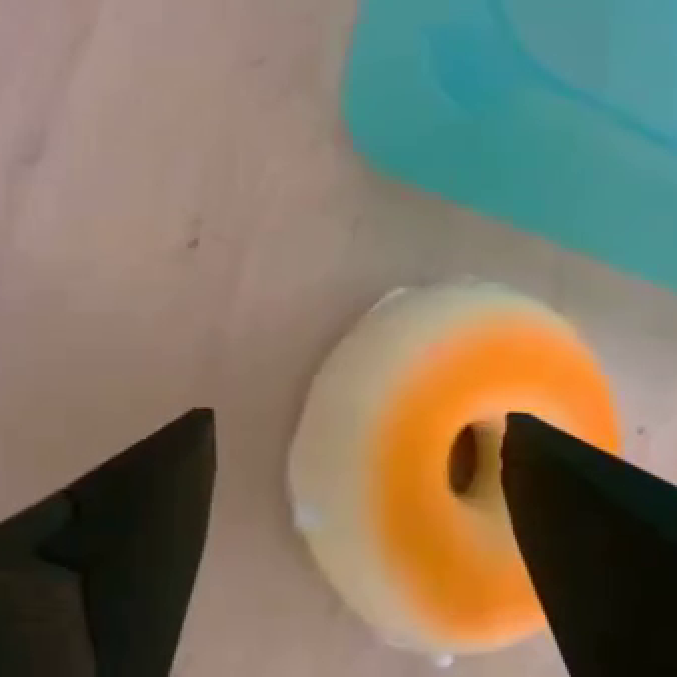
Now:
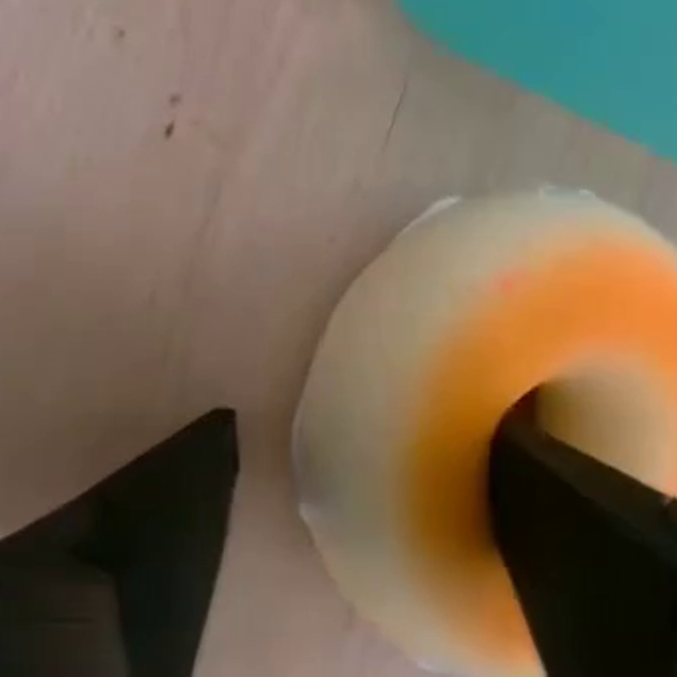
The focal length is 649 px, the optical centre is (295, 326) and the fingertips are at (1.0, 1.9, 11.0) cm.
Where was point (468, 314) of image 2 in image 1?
[407, 372]
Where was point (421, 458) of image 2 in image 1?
[383, 480]
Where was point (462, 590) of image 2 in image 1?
[422, 575]
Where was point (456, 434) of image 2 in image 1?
[405, 462]
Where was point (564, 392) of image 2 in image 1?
[484, 428]
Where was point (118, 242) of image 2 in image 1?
[156, 321]
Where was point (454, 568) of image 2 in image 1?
[415, 558]
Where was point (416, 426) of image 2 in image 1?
[371, 452]
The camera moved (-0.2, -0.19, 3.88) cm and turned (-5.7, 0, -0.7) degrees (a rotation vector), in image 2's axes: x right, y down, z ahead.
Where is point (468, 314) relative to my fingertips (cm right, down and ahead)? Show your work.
In image 1: (407, 372)
Lens distortion: small
Corrected for the turn = (407, 372) rotated by (5.7, 0, 0.7) degrees = (407, 309)
Disparity in x = 407 − 468 = -61 px
Pixels from centre = 407 − 295 = 112 px
Depth = (focal length × move right − pixels from centre × move ahead) ÷ disparity = (649 × (-0.2) − 112 × 3.88) ÷ (-61) = (-129.8 − 434.56) ÷ (-61) = -564.36 ÷ (-61) = 9.3 cm
Right of the camera = (x − centre x) × depth ÷ focal length = (468 − 295) × 9.3 ÷ 649 = 2.5 cm
Down from the camera = (y − centre y) × depth ÷ focal length = (314 − 326) × 9.3 ÷ 649 = -0.2 cm
Offset = (right, down, depth) − fingertips = (2.5, -0.2, 9.3) − (1.0, 1.9, 11.0) = (1.5, -2.1, -1.7) cm
Between the fingers? no
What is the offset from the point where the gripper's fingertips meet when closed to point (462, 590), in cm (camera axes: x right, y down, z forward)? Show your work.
In image 1: (422, 575)
Lens distortion: small
Corrected for the turn = (422, 575) rotated by (5.7, 0, 0.7) degrees = (415, 505)
Disparity in y = 505 − 590 = -85 px
Pixels from centre = 505 − 326 = 179 px
Depth = (focal length × move down − pixels from centre × move ahead) ÷ disparity = (649 × (-0.19) − 179 × 3.88) ÷ (-85) = (-123.31 − 694.52) ÷ (-85) = -817.83 ÷ (-85) = 9.6 cm
Right of the camera = (x − centre x) × depth ÷ focal length = (462 − 295) × 9.6 ÷ 649 = 2.5 cm
Down from the camera = (y − centre y) × depth ÷ focal length = (590 − 326) × 9.6 ÷ 649 = 3.9 cm
Offset = (right, down, depth) − fingertips = (2.5, 3.9, 9.6) − (1.0, 1.9, 11.0) = (1.5, 2.0, -1.4) cm
Between the fingers? maybe
